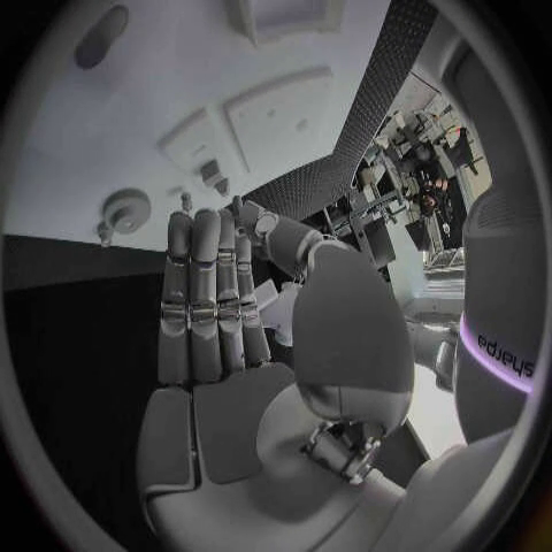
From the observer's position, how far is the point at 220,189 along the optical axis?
187mm

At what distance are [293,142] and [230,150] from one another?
92 millimetres

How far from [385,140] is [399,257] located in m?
2.026

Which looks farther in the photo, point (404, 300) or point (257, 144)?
point (404, 300)

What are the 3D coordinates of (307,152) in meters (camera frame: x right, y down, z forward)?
(0.059, -0.166, 0.224)

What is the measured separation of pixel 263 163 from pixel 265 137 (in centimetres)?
5.2

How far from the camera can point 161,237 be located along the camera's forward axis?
235 mm

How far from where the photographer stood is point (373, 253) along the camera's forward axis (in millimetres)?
1094

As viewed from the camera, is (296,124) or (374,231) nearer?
(296,124)

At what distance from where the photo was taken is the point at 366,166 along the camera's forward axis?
1.077m

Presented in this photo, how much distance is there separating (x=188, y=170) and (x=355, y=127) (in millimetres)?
273

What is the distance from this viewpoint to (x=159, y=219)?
0.190 m

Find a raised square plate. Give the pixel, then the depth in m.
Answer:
(280, 119), 0.138 m

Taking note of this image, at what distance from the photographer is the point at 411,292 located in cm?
272.5

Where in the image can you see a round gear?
[123, 209]

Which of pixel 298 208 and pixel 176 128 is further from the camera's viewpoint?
pixel 298 208

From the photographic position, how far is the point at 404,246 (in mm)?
2591

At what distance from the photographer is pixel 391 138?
1.664 m

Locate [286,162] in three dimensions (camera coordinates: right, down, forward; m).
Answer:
(0.024, -0.152, 0.233)
